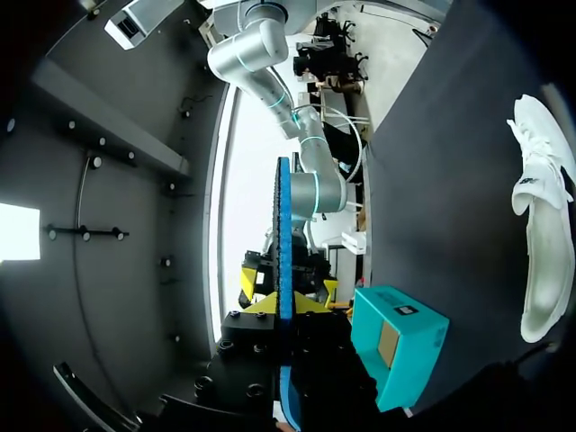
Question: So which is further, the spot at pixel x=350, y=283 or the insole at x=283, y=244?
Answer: The spot at pixel x=350, y=283

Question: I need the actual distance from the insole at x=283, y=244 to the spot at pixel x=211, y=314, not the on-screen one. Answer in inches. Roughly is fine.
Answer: 129 inches

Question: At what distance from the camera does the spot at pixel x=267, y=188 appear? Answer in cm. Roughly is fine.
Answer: 316 centimeters

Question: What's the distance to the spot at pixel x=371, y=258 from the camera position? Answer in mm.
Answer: 829 millimeters

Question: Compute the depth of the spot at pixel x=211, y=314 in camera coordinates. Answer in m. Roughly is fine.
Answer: 2.71 meters

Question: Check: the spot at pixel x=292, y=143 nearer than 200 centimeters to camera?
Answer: No

